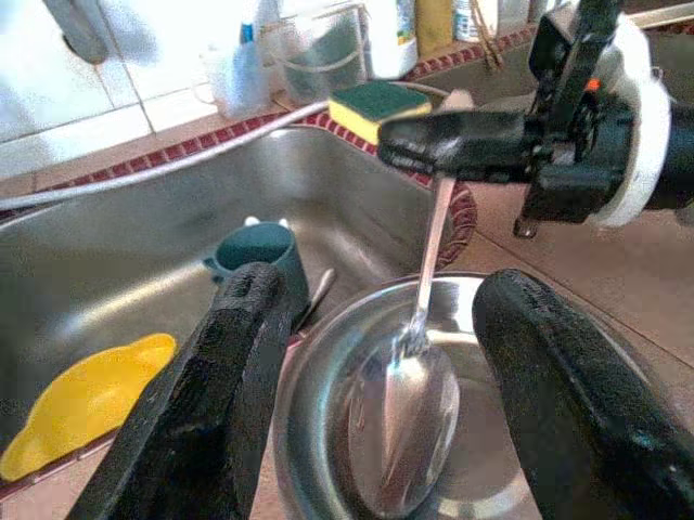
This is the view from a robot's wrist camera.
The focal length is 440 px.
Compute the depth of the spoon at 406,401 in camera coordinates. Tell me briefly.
Maybe 19.6 cm.

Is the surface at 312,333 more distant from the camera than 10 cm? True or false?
true

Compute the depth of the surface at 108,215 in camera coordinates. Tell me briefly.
Looks like 45.6 cm.

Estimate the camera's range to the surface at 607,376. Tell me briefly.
Looks like 6.4 cm.

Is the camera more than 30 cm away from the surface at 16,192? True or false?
true

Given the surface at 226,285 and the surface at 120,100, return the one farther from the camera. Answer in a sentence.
The surface at 120,100 sits farther back.

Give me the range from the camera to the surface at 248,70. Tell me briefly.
About 49.2 cm.

